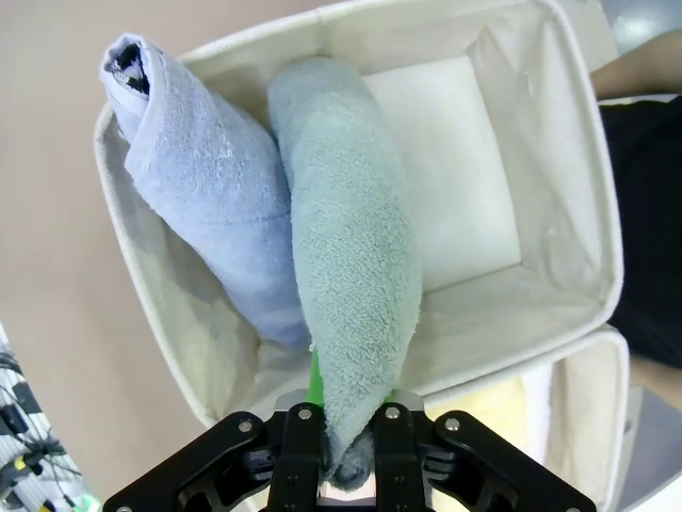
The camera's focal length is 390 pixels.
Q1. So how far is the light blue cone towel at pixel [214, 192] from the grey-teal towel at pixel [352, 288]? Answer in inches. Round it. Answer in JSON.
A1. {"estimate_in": 4}

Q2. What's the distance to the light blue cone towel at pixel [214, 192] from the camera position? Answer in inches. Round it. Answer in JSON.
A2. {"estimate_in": 7}

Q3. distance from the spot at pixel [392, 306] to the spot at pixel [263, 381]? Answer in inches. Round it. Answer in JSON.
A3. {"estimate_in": 7}

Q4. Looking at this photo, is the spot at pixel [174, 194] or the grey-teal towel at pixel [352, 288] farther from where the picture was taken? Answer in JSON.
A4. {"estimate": "spot at pixel [174, 194]"}

